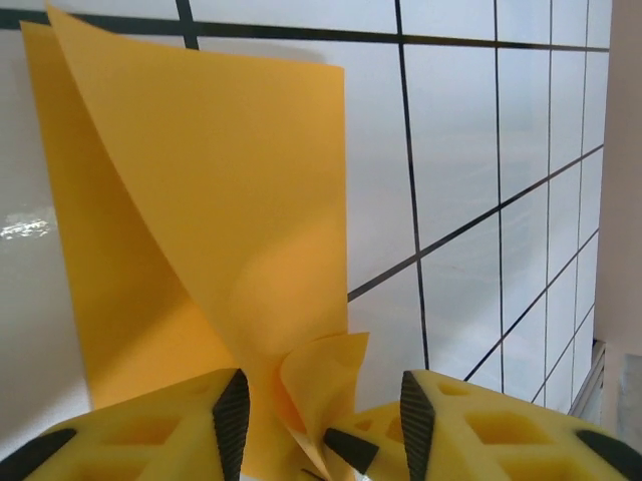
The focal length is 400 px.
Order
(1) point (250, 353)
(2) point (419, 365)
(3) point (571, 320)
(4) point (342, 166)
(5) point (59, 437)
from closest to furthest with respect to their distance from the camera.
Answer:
(5) point (59, 437) → (1) point (250, 353) → (4) point (342, 166) → (2) point (419, 365) → (3) point (571, 320)

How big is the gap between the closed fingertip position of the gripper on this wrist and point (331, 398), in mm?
73

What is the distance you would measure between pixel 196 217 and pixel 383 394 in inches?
5.10

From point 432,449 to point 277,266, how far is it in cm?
7.8

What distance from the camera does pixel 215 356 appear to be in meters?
0.123

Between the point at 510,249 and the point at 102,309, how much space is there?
0.266 metres

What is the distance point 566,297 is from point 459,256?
253 millimetres

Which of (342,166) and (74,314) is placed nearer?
(74,314)

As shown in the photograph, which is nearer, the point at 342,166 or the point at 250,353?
the point at 250,353

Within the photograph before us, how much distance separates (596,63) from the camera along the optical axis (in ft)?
1.289

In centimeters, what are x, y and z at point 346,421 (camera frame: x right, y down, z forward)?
(1.1, 6.9, 15.3)

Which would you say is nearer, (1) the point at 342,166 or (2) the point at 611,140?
(1) the point at 342,166

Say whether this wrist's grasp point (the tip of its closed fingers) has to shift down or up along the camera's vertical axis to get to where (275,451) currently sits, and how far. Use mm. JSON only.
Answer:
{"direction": "down", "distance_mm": 42}

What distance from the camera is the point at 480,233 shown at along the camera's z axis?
24.7 cm

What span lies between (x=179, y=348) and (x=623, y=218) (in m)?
0.615

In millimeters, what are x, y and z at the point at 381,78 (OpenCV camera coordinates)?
(26, -68, 164)

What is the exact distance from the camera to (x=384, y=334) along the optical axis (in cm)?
18.6

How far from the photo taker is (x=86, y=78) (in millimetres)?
91

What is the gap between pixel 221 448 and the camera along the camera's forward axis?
77 mm

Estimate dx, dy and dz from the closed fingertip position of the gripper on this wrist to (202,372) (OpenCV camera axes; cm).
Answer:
(-3.7, 0.5, 2.6)

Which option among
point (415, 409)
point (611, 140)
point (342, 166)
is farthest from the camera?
point (611, 140)

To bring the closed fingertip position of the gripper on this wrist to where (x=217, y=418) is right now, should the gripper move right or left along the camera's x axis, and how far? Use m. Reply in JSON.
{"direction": "left", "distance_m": 0.020}

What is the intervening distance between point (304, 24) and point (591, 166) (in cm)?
41.6

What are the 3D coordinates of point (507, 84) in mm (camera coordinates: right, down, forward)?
(120, -101, 251)

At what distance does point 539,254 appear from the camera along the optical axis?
0.331 m

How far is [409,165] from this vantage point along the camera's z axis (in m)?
0.185

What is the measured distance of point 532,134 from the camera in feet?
0.955
